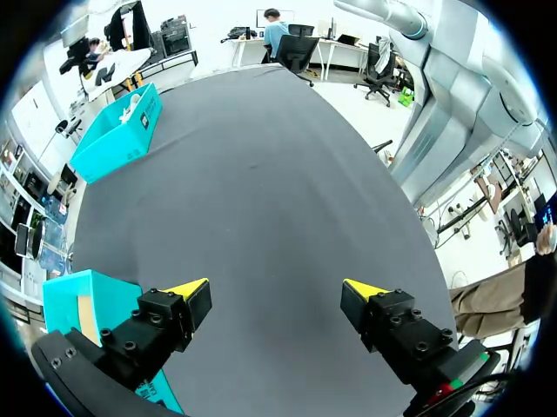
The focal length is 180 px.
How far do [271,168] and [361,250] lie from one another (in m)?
0.266

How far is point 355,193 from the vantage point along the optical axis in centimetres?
39.0

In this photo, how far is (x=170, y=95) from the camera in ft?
2.160

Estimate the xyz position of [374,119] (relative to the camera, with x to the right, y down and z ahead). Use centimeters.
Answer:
(123.5, -118.5, 187.0)

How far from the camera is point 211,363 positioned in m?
0.222

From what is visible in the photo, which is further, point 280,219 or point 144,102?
point 144,102

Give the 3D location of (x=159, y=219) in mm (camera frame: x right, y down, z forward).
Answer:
(-259, 14, 347)

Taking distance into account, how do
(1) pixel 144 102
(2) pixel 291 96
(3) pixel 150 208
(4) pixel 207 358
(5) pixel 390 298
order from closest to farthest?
(5) pixel 390 298 → (4) pixel 207 358 → (3) pixel 150 208 → (1) pixel 144 102 → (2) pixel 291 96

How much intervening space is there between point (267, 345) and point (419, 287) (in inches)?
13.04

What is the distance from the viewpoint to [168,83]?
212.4 cm

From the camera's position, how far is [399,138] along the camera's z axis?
1.725 metres

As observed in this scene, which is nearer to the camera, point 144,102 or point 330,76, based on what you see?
point 144,102

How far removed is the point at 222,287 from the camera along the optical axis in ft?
0.956

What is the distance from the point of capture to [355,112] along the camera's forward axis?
190.6 centimetres

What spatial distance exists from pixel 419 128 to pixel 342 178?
48.0 cm

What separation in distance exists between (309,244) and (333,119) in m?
0.436

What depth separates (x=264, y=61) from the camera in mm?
2037

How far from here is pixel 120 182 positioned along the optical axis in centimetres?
39.6

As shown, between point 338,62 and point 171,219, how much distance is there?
4.211 meters

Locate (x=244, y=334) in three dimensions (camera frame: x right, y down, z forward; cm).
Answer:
(-5.3, 20.2, 25.5)

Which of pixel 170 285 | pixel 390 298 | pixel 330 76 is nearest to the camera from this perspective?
pixel 390 298

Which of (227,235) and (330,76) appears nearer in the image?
(227,235)

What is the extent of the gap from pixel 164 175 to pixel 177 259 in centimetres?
23.3
